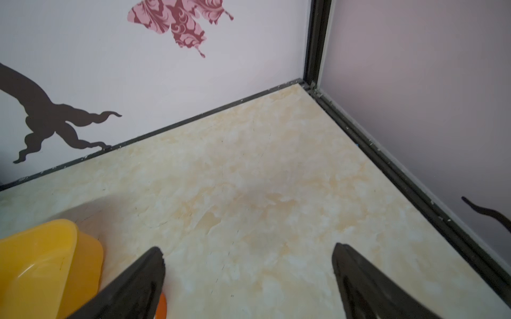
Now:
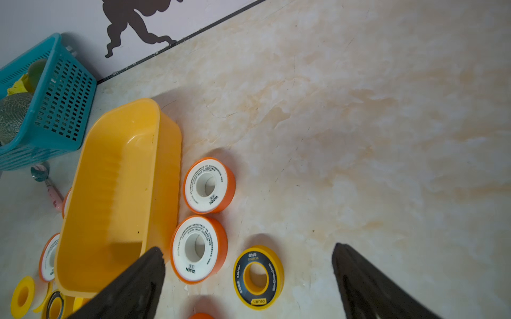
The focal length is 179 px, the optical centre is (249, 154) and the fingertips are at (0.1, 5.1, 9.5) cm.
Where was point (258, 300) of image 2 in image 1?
out of view
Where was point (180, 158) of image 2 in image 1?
[98, 284]
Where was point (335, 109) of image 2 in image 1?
[257, 211]
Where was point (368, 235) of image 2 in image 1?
out of view
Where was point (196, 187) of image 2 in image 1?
out of view
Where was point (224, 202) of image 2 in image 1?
out of view
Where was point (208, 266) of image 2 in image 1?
out of view
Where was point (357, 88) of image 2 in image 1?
[270, 192]
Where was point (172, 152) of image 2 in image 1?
[88, 281]
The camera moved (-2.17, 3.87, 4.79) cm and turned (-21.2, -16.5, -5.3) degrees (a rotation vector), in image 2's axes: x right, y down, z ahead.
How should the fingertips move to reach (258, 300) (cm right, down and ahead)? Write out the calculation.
Match in image 1: out of view, so can't triangulate
Depth by eye ≈ 19.1 cm
Right of the camera ≈ 0.9 cm
Down from the camera ≈ 14.6 cm
Offset = (right, down, depth) - fingertips = (0.9, 14.6, 19.1) - (0.1, 5.1, 9.5) = (0.8, 9.5, 9.6) cm
Would closing now pinch that exact spot? no
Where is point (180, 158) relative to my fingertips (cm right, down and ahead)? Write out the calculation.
Match in image 1: (98, 284)
Lens distortion: small, but non-square pixels can throw off triangulation
Depth by eye ≈ 29.9 cm
Right of the camera = (x - centre x) × depth / focal length = (180 - 249) × 29.9 / 179 = -11.5 cm
Down from the camera = (y - centre y) × depth / focal length = (158 - 154) × 29.9 / 179 = 0.7 cm
Offset = (right, down, depth) - fingertips = (-11.5, 0.7, 29.9) - (0.1, 5.1, 9.5) = (-11.6, -4.4, 20.4) cm
Would closing now pinch that exact spot? no
